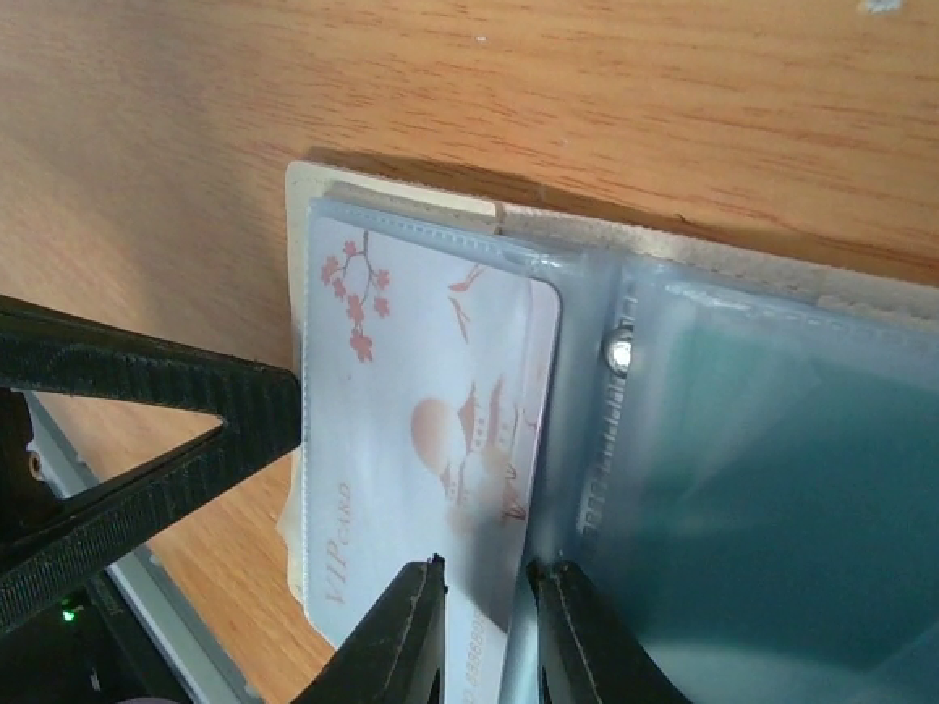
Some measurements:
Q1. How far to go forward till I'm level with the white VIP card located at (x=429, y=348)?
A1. 0.016 m

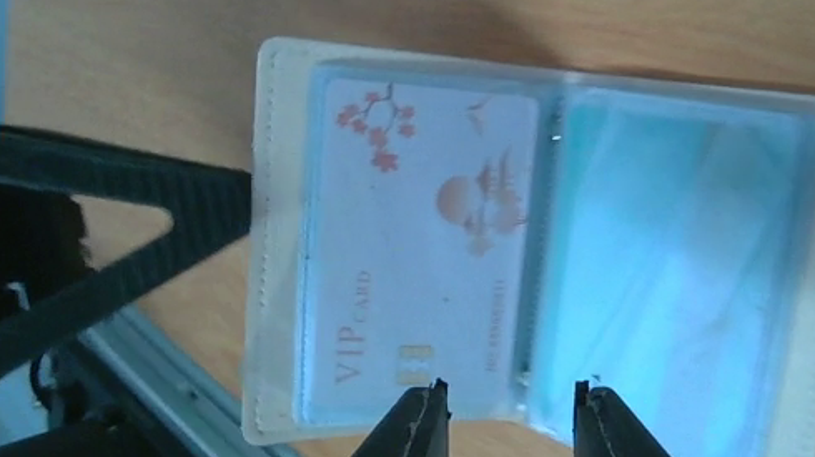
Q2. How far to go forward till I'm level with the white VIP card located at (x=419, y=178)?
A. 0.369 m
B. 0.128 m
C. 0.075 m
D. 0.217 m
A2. C

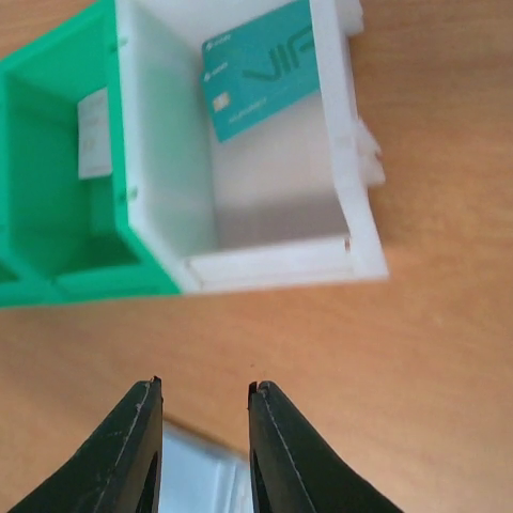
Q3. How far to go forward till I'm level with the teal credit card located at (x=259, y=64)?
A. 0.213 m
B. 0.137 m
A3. A

